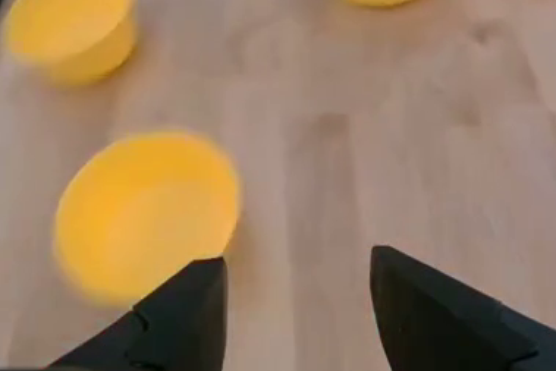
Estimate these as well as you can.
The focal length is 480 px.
Ignoring sideways offset, the yellow bowl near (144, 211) is ahead of the fingertips along the approach axis by 20.7 cm.
Relative to the jaws, the side-to-side position of the yellow bowl is 8.5 cm left.
